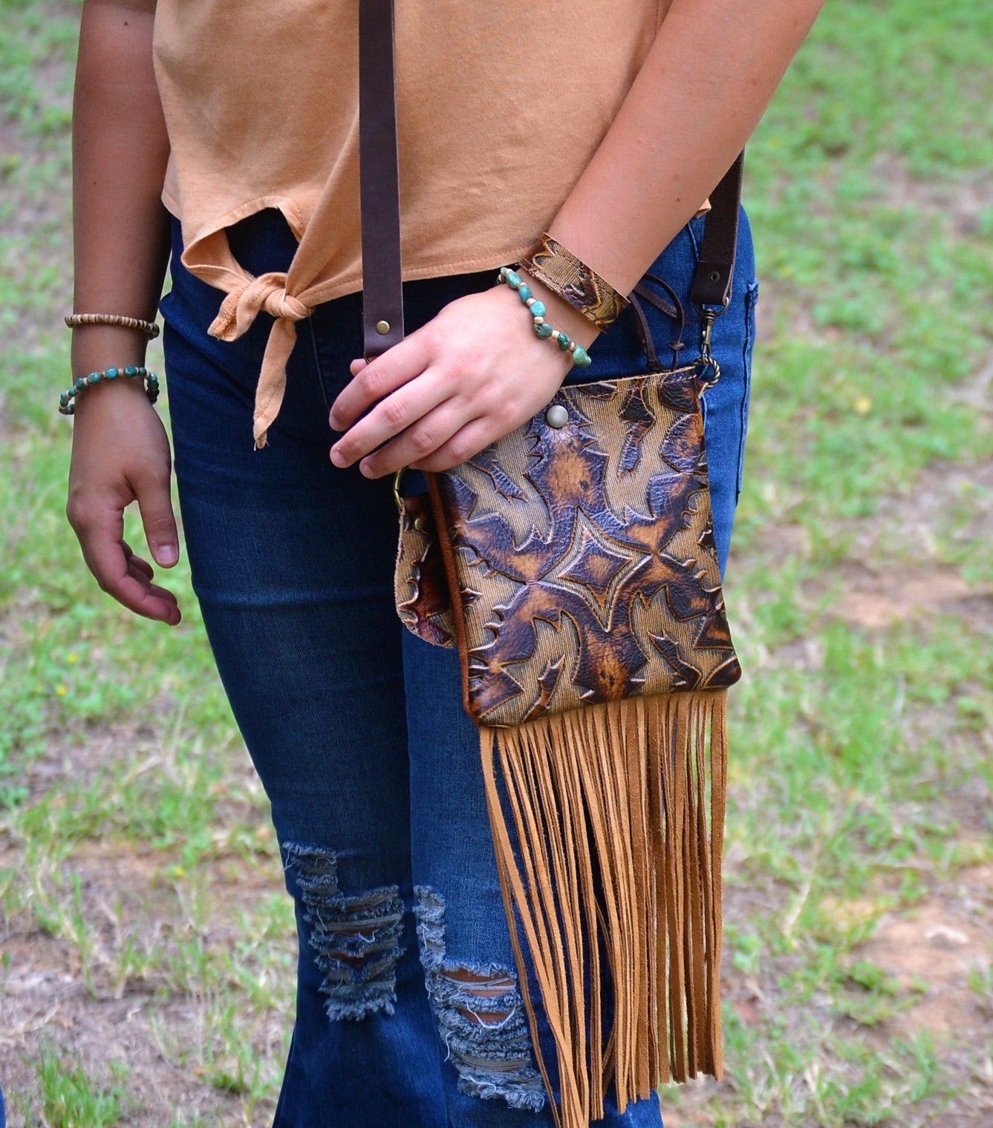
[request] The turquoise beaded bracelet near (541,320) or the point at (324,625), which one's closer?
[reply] the turquoise beaded bracelet near (541,320)
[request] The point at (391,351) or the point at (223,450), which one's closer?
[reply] the point at (391,351)
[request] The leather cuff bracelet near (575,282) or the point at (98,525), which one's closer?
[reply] the leather cuff bracelet near (575,282)
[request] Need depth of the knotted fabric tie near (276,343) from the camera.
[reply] 1.26m
